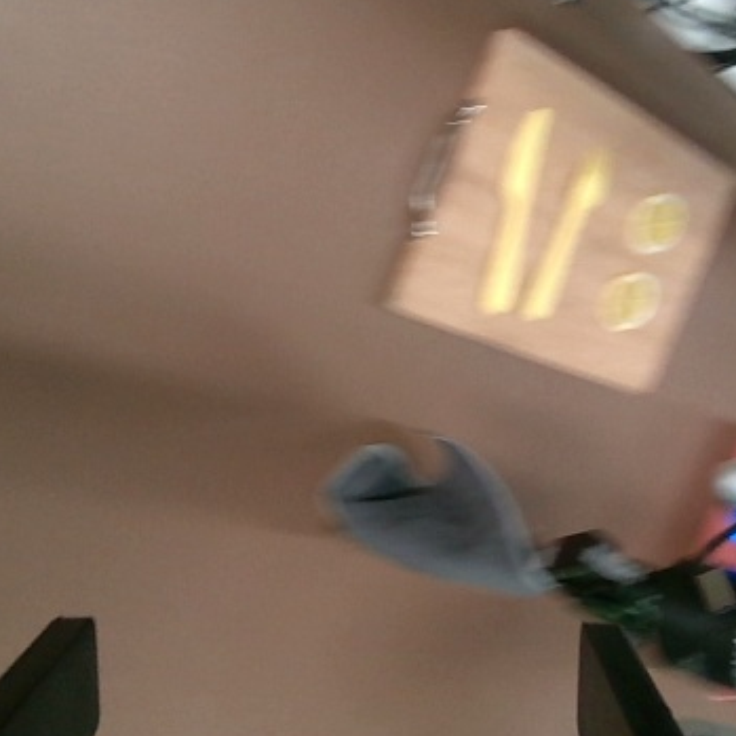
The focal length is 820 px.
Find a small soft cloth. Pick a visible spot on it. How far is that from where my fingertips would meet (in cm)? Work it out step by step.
Where the fingertips would meet: pixel (341, 636), depth ≈ 16.4 cm
Small soft cloth: pixel (458, 528), depth ≈ 71.3 cm
Forward = object depth - fingertip depth = 71.3 - 16.4 = 54.9 cm
Right of the fingertips ≈ 6.8 cm
Down from the fingertips ≈ 11.3 cm
Total distance = sqrt(forward^2 + right^2 + down^2) = sqrt(54.9^2 + 6.8^2 + 11.3^2) = 56.5 cm
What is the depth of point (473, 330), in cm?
71.8
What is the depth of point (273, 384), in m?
0.645
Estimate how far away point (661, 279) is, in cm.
82.8
